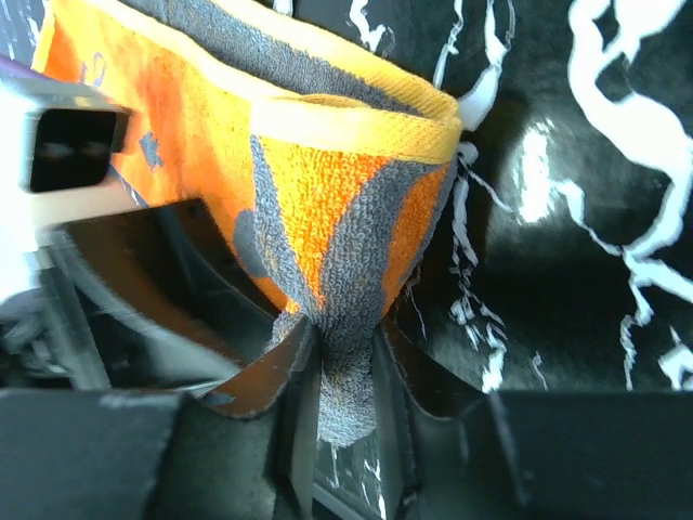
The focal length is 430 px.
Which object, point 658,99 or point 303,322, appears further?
point 303,322

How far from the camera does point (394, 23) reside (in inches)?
4.99

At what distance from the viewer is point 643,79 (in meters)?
0.089

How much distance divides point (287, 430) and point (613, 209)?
0.292ft

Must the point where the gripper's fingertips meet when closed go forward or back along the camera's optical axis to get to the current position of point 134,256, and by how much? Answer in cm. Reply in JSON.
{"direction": "forward", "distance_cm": 3.3}

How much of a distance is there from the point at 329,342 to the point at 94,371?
0.361 feet

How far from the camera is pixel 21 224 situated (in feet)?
0.608

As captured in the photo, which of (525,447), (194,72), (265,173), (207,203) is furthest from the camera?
(207,203)

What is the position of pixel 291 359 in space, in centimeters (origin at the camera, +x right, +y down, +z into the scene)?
(-1.4, 2.2, 9.9)

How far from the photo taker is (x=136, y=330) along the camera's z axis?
0.579 feet

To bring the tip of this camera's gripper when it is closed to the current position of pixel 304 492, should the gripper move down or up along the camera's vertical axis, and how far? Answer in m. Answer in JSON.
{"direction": "down", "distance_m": 0.040}

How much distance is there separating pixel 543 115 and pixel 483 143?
0.017m

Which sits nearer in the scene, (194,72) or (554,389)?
(554,389)

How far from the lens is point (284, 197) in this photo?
112 millimetres

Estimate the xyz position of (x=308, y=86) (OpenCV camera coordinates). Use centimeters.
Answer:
(-1.6, -6.5, 15.4)

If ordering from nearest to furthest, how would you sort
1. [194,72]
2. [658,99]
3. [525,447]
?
1. [525,447]
2. [658,99]
3. [194,72]

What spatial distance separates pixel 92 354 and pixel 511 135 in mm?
177

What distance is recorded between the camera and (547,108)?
0.341 ft

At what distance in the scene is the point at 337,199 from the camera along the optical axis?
10.7 cm

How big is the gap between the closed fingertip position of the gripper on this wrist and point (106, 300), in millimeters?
93

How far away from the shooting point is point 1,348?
22.6 cm

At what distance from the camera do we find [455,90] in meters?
0.119

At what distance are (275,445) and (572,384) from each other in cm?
9.0

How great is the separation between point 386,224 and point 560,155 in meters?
0.047

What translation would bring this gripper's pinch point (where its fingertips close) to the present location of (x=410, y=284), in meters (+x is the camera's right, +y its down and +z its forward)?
(0.023, -0.012, 0.002)

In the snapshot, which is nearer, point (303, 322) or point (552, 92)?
point (552, 92)

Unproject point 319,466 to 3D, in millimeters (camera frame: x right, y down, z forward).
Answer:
(-17, 112, 235)
